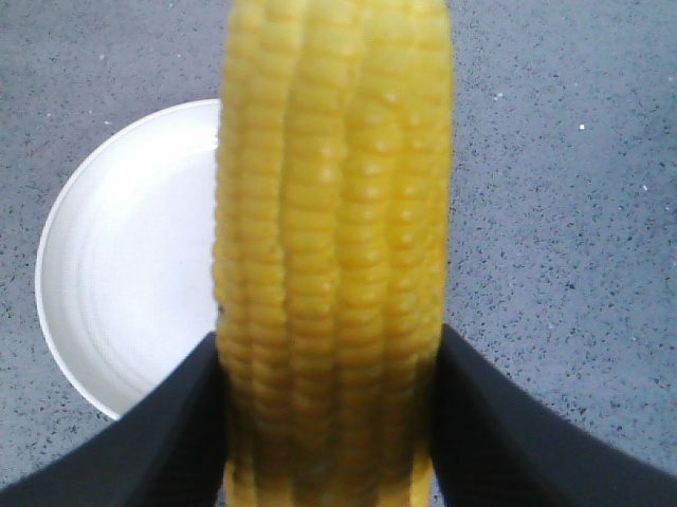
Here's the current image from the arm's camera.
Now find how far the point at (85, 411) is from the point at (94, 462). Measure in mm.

252

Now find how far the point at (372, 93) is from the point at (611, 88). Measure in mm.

348

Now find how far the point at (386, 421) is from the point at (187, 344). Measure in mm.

219

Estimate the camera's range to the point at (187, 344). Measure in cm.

29.6

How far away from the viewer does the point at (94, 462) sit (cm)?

7.0

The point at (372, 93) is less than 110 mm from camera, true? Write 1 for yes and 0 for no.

1

